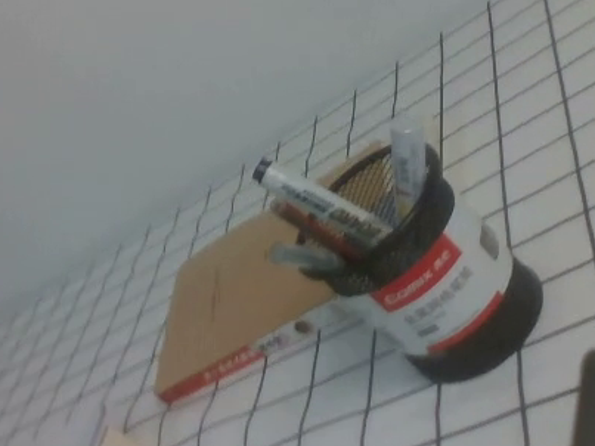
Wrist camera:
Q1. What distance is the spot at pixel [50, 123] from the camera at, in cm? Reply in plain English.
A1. Along the camera's viewing axis, the spot at pixel [50, 123] is 92.0 centimeters out.

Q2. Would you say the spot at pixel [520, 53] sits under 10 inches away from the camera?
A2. No

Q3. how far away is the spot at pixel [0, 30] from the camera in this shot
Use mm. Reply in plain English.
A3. The spot at pixel [0, 30] has a depth from the camera of 862 millimeters.

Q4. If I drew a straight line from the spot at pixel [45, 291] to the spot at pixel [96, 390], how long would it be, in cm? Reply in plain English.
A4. The segment joining the spot at pixel [45, 291] and the spot at pixel [96, 390] has a length of 33.8 centimeters.

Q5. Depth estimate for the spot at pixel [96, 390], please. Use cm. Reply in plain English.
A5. Along the camera's viewing axis, the spot at pixel [96, 390] is 77.8 centimeters out.

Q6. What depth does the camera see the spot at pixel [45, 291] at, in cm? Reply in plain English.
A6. In this image, the depth of the spot at pixel [45, 291] is roughly 108.4 centimeters.

